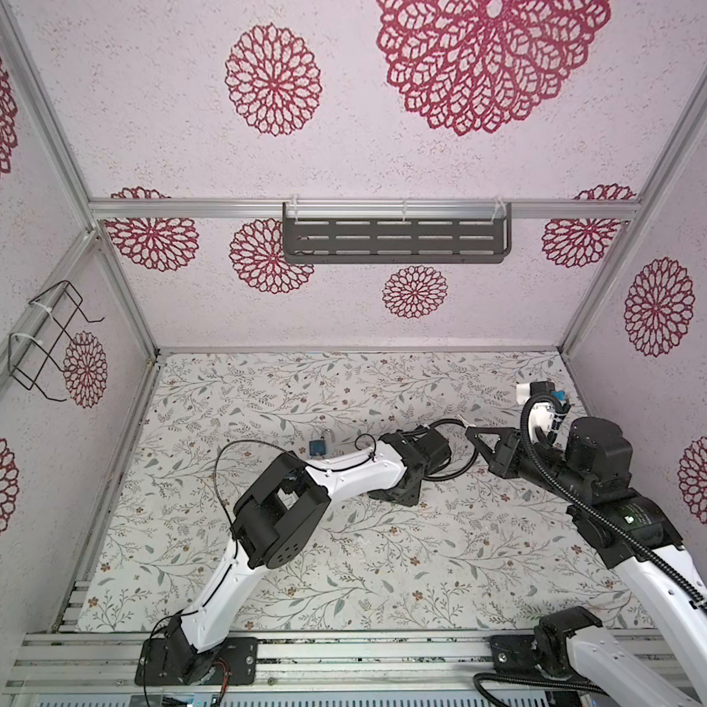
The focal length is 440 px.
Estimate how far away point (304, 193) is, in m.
0.939
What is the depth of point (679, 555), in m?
0.477
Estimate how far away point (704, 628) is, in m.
0.432
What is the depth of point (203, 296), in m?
1.137
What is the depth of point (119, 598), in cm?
82.2
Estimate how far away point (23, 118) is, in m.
0.778
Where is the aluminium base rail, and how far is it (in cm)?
(323, 664), 76.6 cm
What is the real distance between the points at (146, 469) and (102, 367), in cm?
26.8
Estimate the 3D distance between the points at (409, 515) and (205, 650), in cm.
46.5
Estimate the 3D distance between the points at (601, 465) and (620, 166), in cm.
72.4
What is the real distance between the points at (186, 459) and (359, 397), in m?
0.447
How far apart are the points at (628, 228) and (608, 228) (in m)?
0.045
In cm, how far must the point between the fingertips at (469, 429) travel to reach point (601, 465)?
21.9
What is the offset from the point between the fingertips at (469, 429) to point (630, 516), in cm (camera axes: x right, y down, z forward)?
12.3, 8.1, -20.7
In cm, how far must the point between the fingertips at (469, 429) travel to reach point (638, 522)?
26.3
